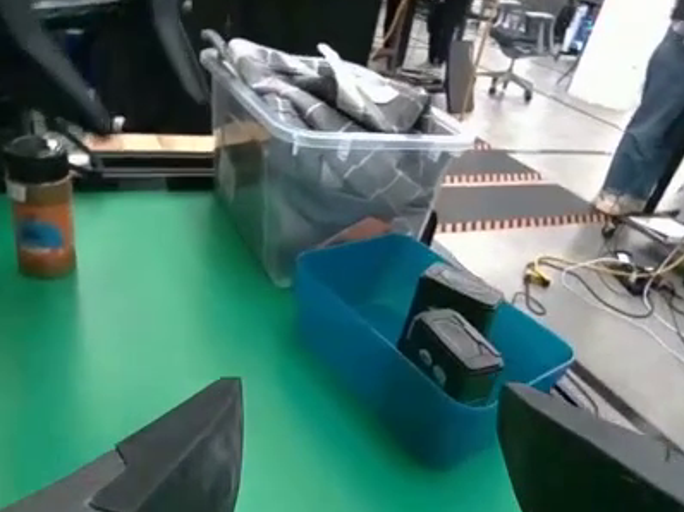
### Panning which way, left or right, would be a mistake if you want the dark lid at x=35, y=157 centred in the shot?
Right

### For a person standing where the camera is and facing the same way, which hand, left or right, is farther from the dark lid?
Right

